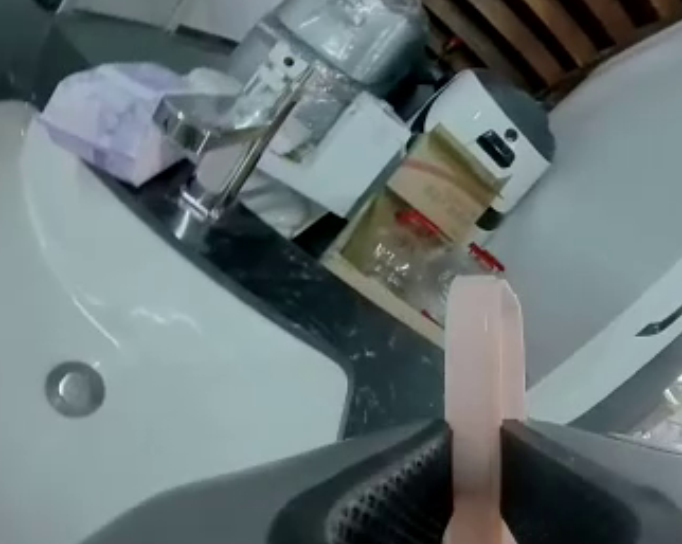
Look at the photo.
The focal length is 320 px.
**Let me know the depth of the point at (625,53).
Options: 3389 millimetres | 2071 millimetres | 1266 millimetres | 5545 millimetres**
1266 millimetres

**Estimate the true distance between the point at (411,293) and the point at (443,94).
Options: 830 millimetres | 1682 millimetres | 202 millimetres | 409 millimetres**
830 millimetres

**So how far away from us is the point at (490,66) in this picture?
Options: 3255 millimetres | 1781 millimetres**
1781 millimetres

